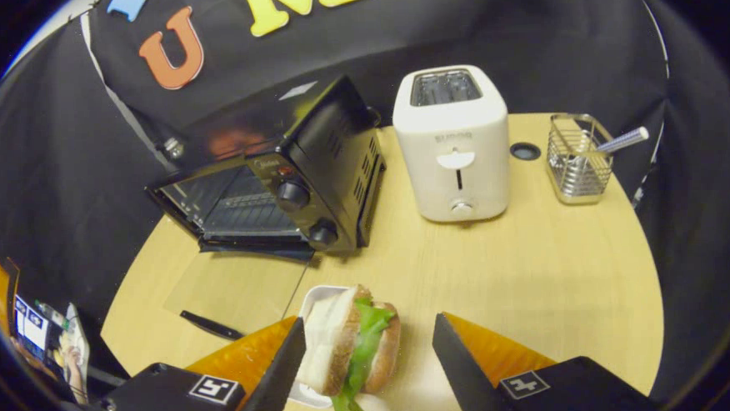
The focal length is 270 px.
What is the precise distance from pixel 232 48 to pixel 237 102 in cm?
20.2

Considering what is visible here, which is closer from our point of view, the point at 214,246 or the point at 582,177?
the point at 582,177

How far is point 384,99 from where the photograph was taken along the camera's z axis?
62.9cm

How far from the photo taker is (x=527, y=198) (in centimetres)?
33.7

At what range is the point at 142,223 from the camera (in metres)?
0.901

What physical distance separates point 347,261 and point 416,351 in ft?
0.540

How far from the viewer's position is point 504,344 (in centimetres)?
9.4

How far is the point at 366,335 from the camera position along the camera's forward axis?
0.162m

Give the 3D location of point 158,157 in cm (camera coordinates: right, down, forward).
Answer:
(-86.9, -24.5, 87.1)

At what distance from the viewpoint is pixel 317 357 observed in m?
0.153

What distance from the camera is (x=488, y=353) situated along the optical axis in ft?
0.292

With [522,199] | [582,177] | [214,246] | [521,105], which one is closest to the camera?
[582,177]

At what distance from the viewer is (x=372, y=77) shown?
0.590 m

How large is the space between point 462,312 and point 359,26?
25.74 inches

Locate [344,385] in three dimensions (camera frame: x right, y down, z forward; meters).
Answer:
(-0.013, 0.138, 0.143)

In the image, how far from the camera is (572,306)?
20.3 centimetres

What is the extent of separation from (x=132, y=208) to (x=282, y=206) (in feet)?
3.505

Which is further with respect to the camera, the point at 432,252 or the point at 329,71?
the point at 329,71

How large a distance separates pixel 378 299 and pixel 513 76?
0.609 metres

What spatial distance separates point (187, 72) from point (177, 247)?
2.034 feet

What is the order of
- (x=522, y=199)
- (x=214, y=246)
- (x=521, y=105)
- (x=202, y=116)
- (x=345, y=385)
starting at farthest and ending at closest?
(x=202, y=116), (x=521, y=105), (x=214, y=246), (x=522, y=199), (x=345, y=385)

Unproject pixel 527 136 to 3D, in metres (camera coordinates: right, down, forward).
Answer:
(0.335, -0.165, 0.462)

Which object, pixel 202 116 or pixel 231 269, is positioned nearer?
pixel 231 269
